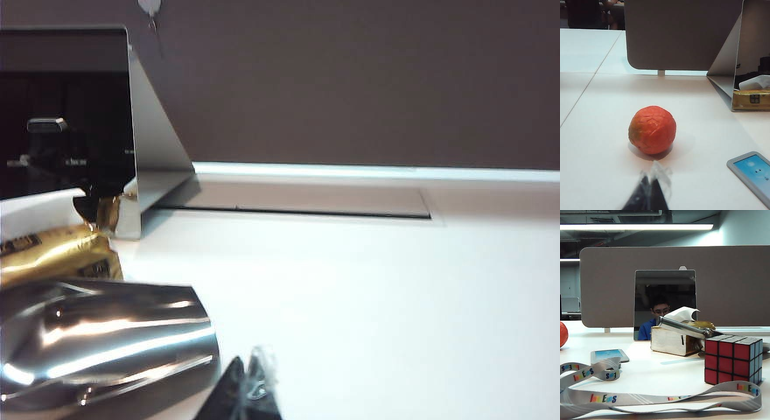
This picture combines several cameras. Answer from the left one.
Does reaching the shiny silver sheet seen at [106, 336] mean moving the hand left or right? Left
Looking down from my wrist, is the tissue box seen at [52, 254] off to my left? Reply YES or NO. YES
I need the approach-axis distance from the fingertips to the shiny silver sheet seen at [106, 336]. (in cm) About 12.7 cm
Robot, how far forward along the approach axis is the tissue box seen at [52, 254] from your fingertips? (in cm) About 19.5 cm
